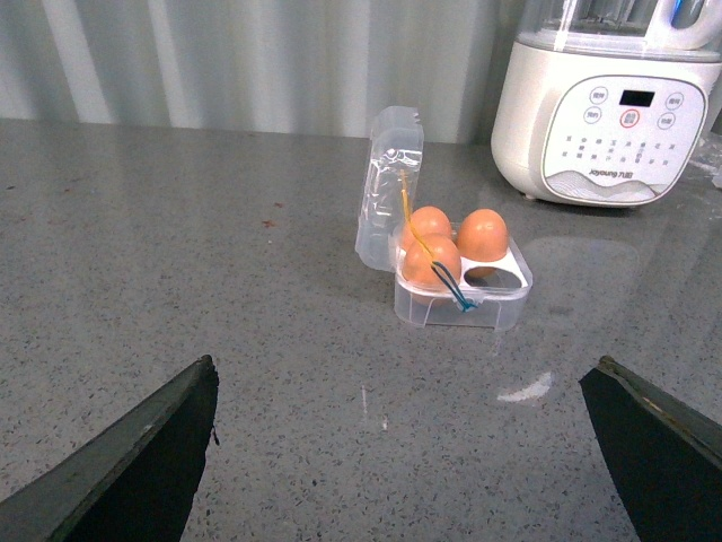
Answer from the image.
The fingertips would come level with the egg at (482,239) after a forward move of 9.4 in.
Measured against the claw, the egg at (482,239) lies right.
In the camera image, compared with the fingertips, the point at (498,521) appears lower.
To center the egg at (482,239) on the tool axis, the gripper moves 3.4 in to the right and 3.1 in down.
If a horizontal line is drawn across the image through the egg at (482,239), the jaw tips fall below it.
